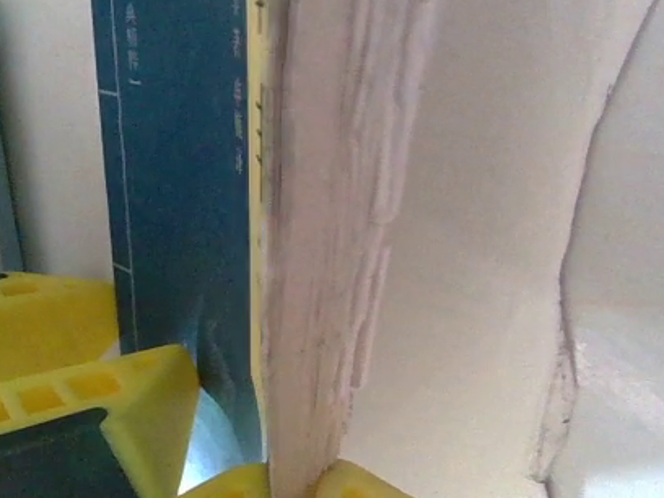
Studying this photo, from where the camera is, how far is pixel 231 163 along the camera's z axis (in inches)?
5.23

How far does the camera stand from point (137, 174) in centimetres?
16.1

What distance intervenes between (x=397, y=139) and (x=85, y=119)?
10.5 cm

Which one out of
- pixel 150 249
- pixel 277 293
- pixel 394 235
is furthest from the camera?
pixel 150 249

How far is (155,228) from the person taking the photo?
0.528ft

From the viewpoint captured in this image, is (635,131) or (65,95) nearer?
(635,131)

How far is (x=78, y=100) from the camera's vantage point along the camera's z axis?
182 millimetres

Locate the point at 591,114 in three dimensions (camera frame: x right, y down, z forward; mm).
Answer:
(42, -22, 108)

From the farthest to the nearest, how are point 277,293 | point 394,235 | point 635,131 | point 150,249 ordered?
point 150,249, point 394,235, point 635,131, point 277,293

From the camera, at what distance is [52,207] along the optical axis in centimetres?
20.5

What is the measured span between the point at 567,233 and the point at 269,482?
0.223 feet

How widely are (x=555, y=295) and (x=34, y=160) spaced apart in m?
0.166

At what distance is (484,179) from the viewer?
0.121 meters

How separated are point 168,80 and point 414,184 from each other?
0.195 ft

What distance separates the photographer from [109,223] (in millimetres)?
177

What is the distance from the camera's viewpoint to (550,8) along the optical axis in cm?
10.7

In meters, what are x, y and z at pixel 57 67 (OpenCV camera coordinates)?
(-0.080, -0.053, 0.183)

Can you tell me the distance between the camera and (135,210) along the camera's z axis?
0.165m

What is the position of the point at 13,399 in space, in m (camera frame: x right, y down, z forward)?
(-0.065, 0.031, 0.125)

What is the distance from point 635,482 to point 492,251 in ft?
0.164

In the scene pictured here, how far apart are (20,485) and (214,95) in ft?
0.278

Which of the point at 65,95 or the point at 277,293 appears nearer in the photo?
the point at 277,293

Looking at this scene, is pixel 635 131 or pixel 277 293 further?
pixel 635 131
